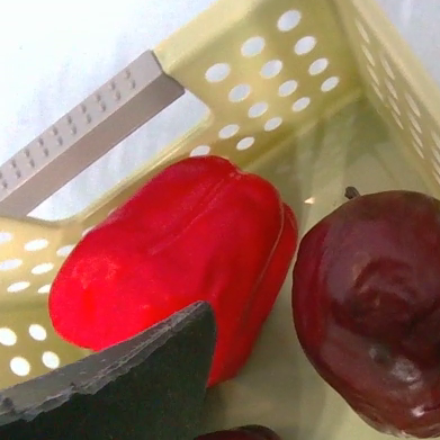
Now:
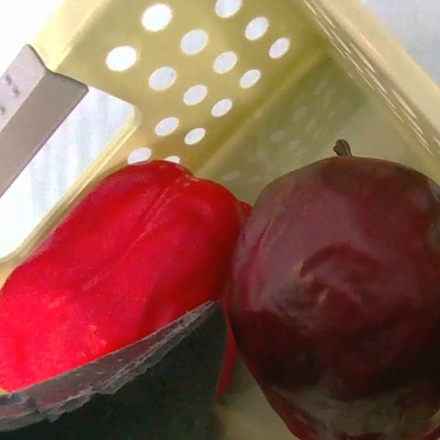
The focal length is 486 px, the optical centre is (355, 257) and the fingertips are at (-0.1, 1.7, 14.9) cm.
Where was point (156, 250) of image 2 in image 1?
[213, 227]
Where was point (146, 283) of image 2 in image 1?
[204, 253]
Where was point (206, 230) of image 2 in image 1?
[255, 214]
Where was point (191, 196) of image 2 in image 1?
[244, 186]
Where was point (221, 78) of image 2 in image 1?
[280, 100]
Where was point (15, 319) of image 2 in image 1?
[86, 273]
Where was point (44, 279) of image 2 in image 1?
[114, 242]
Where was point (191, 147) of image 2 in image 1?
[240, 152]
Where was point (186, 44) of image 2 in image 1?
[265, 69]
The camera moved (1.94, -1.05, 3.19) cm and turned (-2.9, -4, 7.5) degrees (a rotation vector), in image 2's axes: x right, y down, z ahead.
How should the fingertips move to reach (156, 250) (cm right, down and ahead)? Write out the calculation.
Match in image 1: (213, 227)
Lens distortion: small
With the camera's turn undone = (213, 227) rotated by (2.9, 4, -7.5) degrees = (244, 219)
Disparity in x = 244 - 156 = 88 px
Pixels from centre = 244 - 355 = -111 px
Depth = (focal length * move right - pixels from centre * move ahead) / disparity = (486 * 1.94 - (-111) * 3.19) / 88 = (942.84 - (-354.09)) / 88 = 1296.93 / 88 = 14.7 cm
Right of the camera = (x - centre x) * depth / focal length = (156 - 355) * 14.7 / 486 = -6.0 cm
Down from the camera = (y - centre y) * depth / focal length = (250 - 257) * 14.7 / 486 = -0.2 cm
From the fingertips = (right, down, depth) - fingertips = (-6.0, -0.2, 14.7) - (-0.1, 1.7, 14.9) = (-5.9, -1.9, -0.2) cm
Would closing now pinch that exact spot? no
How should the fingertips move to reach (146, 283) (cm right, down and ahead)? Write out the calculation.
Match in image 1: (204, 253)
Lens distortion: small
With the camera's turn undone = (204, 253) rotated by (2.9, 4, -7.5) degrees = (239, 246)
Disparity in x = 239 - 146 = 93 px
Pixels from centre = 239 - 355 = -116 px
Depth = (focal length * move right - pixels from centre * move ahead) / disparity = (486 * 1.94 - (-116) * 3.19) / 93 = (942.84 - (-370.04)) / 93 = 1312.88 / 93 = 14.1 cm
Right of the camera = (x - centre x) * depth / focal length = (146 - 355) * 14.1 / 486 = -6.1 cm
Down from the camera = (y - centre y) * depth / focal length = (283 - 257) * 14.1 / 486 = 0.8 cm
From the fingertips = (right, down, depth) - fingertips = (-6.1, 0.8, 14.1) - (-0.1, 1.7, 14.9) = (-6.0, -0.9, -0.8) cm
Would closing now pinch that exact spot? no
